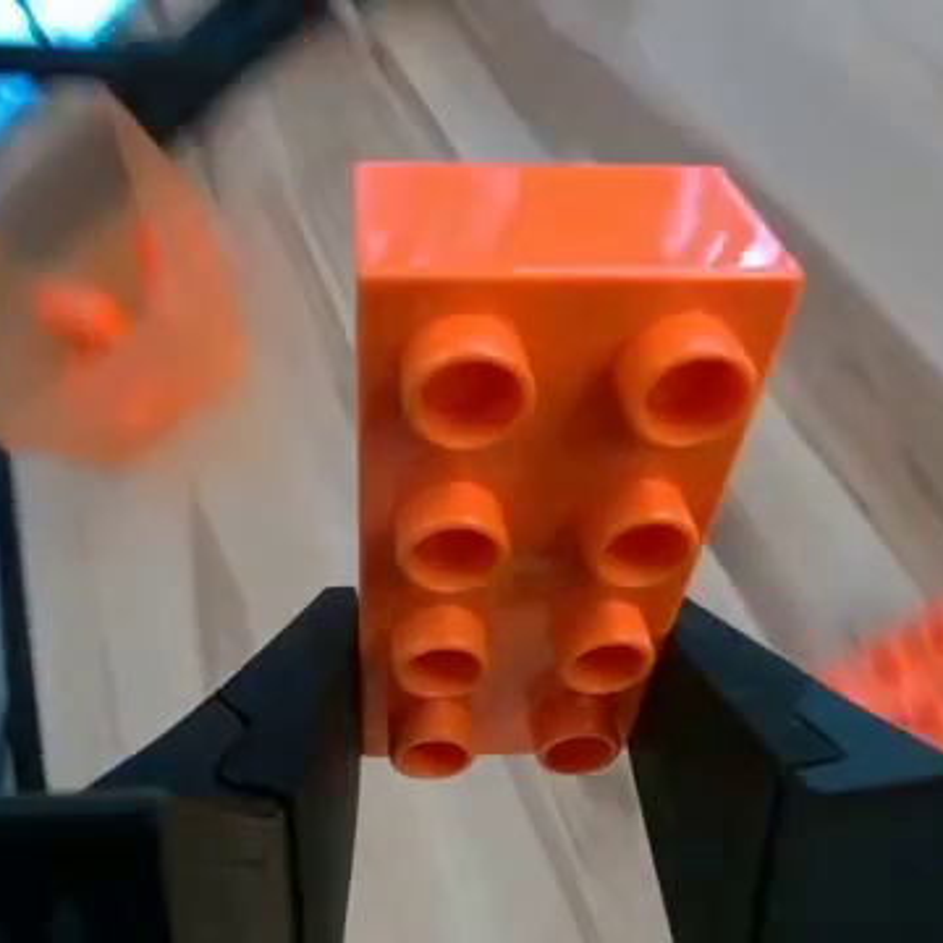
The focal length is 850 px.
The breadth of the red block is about 0.031 m.
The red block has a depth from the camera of 0.065 m.
